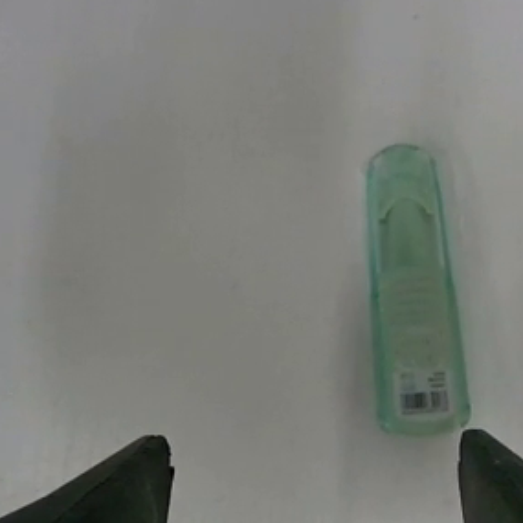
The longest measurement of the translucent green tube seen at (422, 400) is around 8.3 cm.
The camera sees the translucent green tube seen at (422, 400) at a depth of 20.2 cm.
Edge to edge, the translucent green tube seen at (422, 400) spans 2.3 cm.
